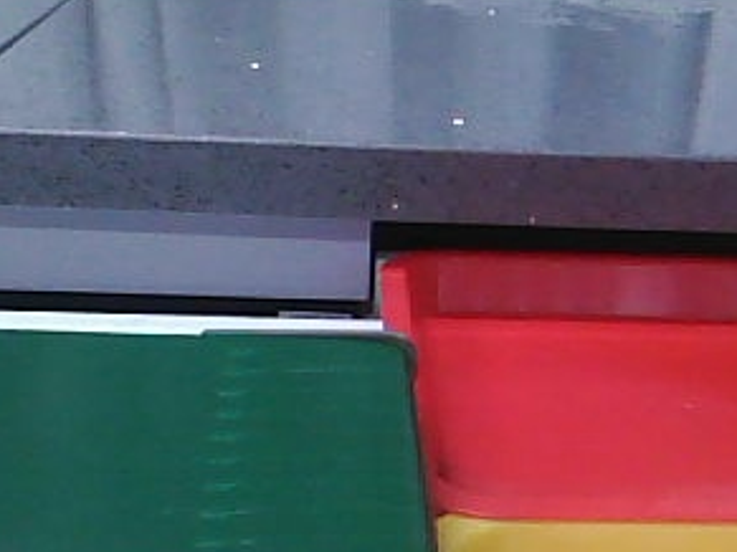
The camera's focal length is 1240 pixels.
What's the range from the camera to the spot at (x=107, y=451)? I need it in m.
Around 0.379 m.
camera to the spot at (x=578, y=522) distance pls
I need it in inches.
Around 16.4 in.
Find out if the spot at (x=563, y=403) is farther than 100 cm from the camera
No.
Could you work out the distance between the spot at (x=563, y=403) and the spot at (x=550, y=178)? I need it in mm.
Around 115 mm.
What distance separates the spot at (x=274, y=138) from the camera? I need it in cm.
Around 60.5 cm.
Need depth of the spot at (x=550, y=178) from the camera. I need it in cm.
Around 60.6 cm.
